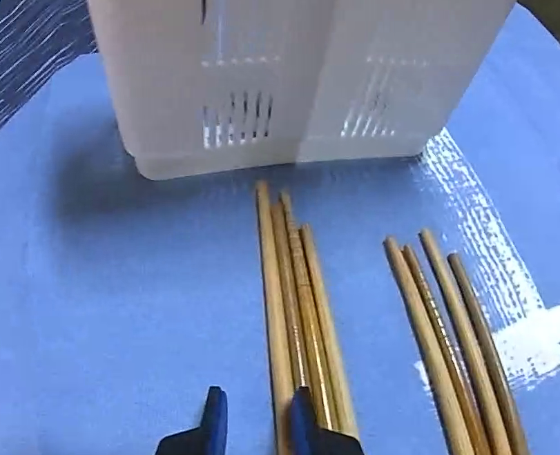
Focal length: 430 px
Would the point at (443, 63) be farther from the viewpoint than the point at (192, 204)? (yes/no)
No
